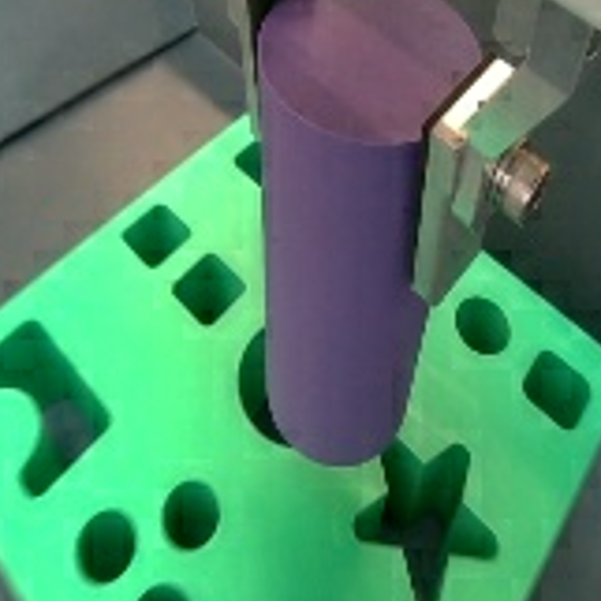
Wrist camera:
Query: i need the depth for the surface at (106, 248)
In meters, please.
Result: Around 0.288 meters.
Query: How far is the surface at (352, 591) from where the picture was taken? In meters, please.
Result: Around 0.210 meters.
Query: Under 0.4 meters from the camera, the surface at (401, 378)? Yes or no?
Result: Yes.
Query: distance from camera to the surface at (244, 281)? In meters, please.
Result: Around 0.280 meters.
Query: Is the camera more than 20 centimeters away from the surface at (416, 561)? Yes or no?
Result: Yes.
